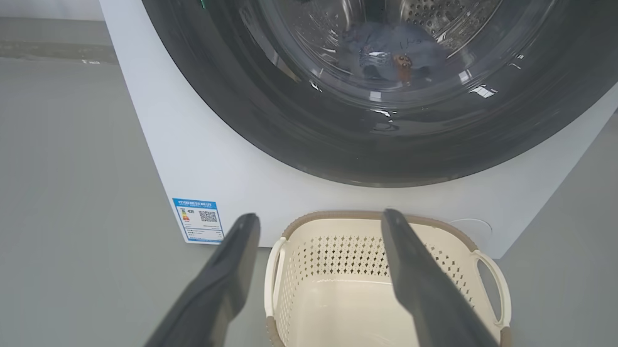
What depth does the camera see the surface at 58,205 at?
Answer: It's 23.9 inches away.
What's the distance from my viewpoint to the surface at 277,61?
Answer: About 12.5 inches.
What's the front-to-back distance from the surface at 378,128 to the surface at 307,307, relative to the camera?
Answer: I'd say 5.7 inches.
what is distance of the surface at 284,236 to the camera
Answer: Close to 16.3 inches.
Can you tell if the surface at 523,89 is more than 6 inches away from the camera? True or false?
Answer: true
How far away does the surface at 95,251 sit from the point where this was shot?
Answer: Around 21.5 inches.
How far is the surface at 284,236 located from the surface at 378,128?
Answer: ~7.4 inches
